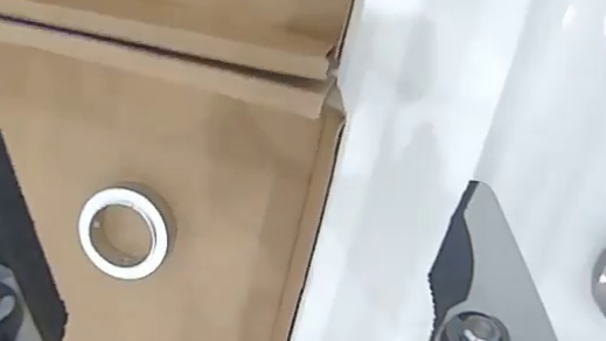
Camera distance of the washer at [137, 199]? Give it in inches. about 11.0 in
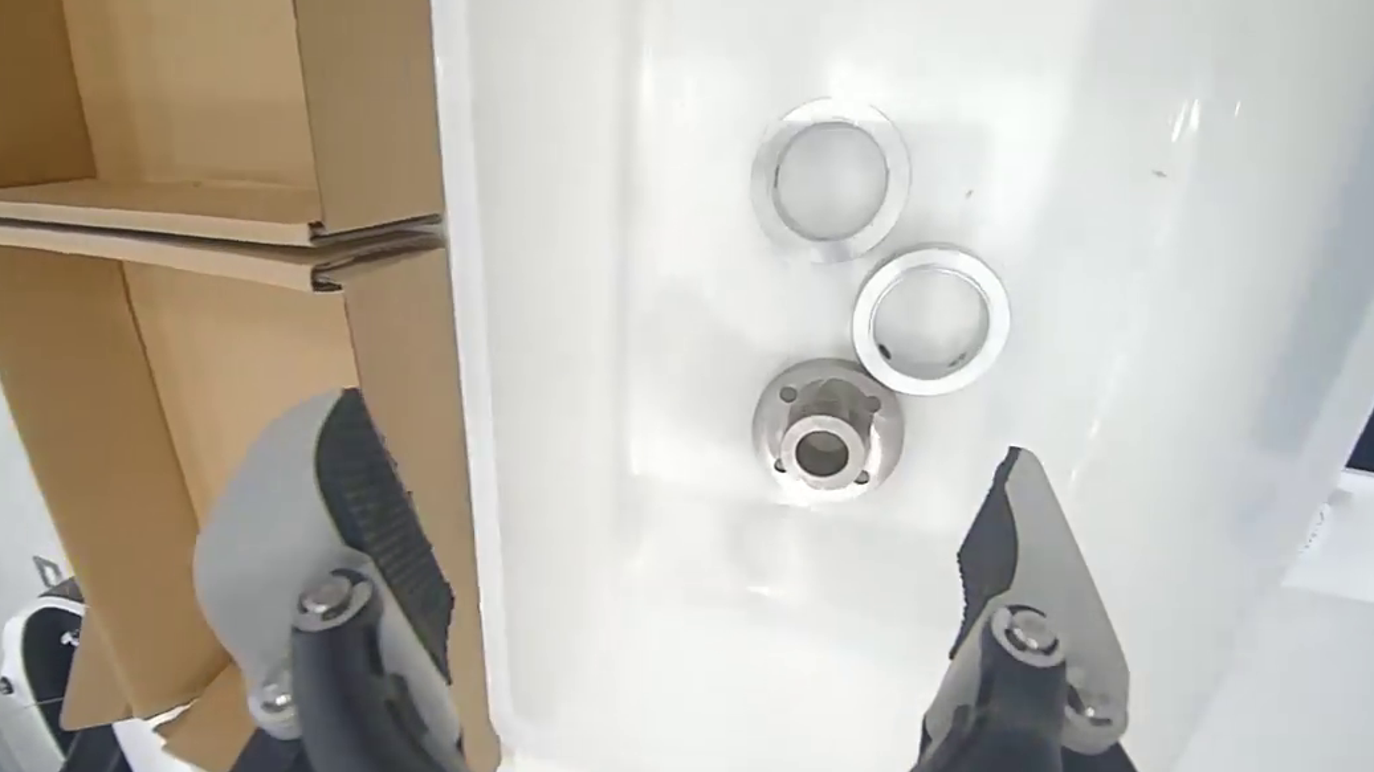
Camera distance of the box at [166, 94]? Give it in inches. about 10.5 in
